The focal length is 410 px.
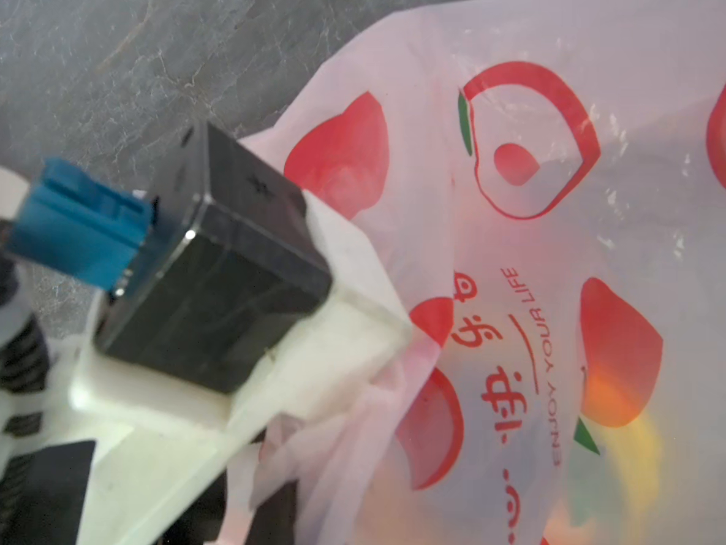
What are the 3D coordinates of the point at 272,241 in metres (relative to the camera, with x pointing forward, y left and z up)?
(0.059, 0.013, 0.004)

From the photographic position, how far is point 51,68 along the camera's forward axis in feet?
1.24

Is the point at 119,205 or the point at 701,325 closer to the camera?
the point at 119,205

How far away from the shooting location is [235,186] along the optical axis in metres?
0.06

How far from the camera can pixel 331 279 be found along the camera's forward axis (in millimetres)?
64

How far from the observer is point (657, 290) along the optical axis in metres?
0.21

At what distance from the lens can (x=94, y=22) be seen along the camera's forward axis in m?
0.36

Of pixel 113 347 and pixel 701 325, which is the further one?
pixel 701 325

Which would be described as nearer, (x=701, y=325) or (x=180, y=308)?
(x=180, y=308)

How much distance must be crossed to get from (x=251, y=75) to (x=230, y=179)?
0.27m

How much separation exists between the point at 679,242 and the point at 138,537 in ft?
0.75

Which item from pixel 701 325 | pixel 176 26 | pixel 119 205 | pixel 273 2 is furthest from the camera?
pixel 176 26

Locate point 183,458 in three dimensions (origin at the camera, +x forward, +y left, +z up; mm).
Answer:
(74, 34, -33)

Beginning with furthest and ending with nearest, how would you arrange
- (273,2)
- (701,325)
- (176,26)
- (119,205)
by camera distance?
(176,26) → (273,2) → (701,325) → (119,205)

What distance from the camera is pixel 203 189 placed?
0.179ft

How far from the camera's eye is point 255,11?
11.62 inches

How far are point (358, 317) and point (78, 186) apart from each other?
45 millimetres

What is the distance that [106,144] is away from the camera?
342mm

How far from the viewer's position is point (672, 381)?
0.697 ft

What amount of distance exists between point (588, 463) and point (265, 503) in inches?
7.57

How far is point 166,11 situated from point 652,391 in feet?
1.34

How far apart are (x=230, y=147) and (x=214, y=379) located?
37 mm

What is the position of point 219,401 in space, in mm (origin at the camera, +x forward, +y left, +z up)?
(70, 26, -21)
